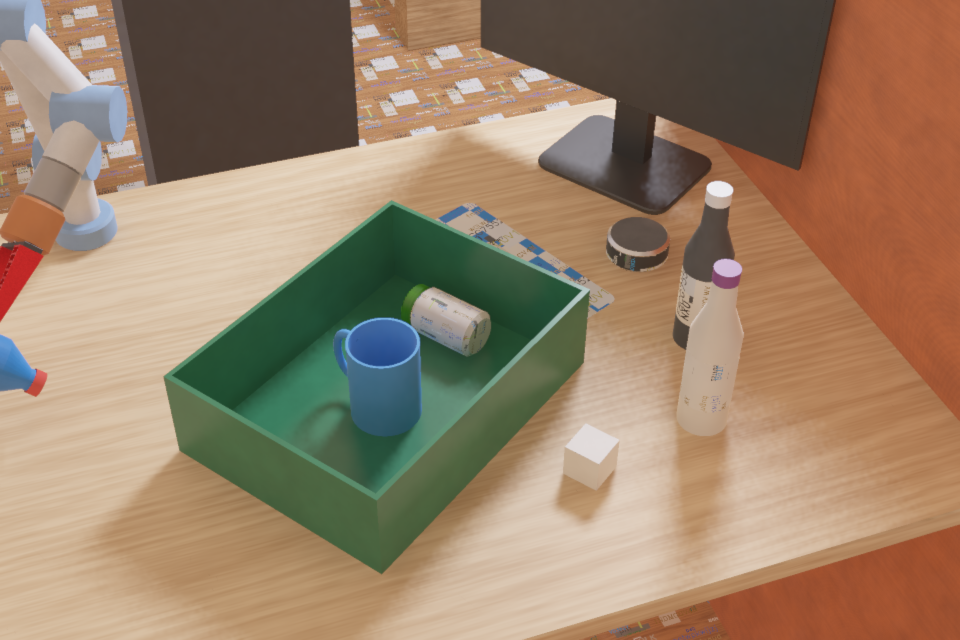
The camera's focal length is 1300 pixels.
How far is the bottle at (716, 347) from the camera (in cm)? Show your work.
Actual size ≈ 5.8 cm
Edges: (687, 343), (739, 351)
Apparent size = √((739 - 687)² + (351 - 343)²) = 53 px
Depth = focal length · actual size / apparent size = 1300 · 5.8 / 53 = 142.3 cm
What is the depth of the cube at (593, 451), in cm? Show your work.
Actual size ≈ 6.2 cm
Edges: (578, 481), (603, 432)
Apparent size = √((603 - 578)² + (481 - 432)²) = 55 px
Depth = focal length · actual size / apparent size = 1300 · 6.2 / 55 = 146.5 cm
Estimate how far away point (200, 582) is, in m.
1.360
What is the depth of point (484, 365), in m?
1.603
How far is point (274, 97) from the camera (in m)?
2.589
